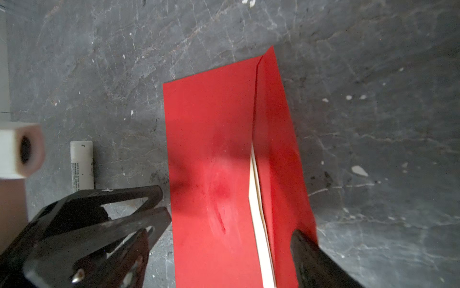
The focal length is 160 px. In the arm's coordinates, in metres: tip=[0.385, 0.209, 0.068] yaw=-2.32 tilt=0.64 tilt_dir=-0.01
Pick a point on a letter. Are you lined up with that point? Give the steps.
Letter: at (255, 211)
Going straight down, the gripper lands at: (245, 205)
Error right in the picture ≈ 0.010 m
Error up in the picture ≈ -0.003 m
Picture right, in the arm's axes = (cos(yaw), sin(yaw)) = (cos(-2.32), sin(-2.32)) = (-0.681, -0.732)
Picture up, in the arm's axes = (-sin(yaw), cos(yaw)) = (0.732, -0.681)
Move = error right × picture right + error up × picture up = 0.010 × (-0.681, -0.732) + (-0.003) × (0.732, -0.681) = (-0.009, -0.005) m
Goal = tip + move = (0.385, 0.209) + (-0.009, -0.005) = (0.376, 0.204) m
Length of the move = √((-0.009)² + (-0.005)²) = 0.010 m
Lined up (within 0.02 m)? 0.010 < 0.02, so yes
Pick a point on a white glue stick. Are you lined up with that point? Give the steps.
White glue stick: at (81, 166)
Going straight down, the gripper lands at: (245, 205)
Error right in the picture ≈ -0.238 m
Error up in the picture ≈ 0.021 m
Picture right, in the arm's axes = (cos(yaw), sin(yaw)) = (cos(-2.32), sin(-2.32)) = (-0.681, -0.732)
Picture up, in the arm's axes = (-sin(yaw), cos(yaw)) = (0.732, -0.681)
Move = error right × picture right + error up × picture up = -0.238 × (-0.681, -0.732) + 0.021 × (0.732, -0.681) = (0.177, 0.160) m
Goal = tip + move = (0.385, 0.209) + (0.177, 0.160) = (0.562, 0.369) m
Length of the move = √(0.177² + 0.160²) = 0.239 m
Lined up (within 0.02 m)? 0.239 ≥ 0.02, so no
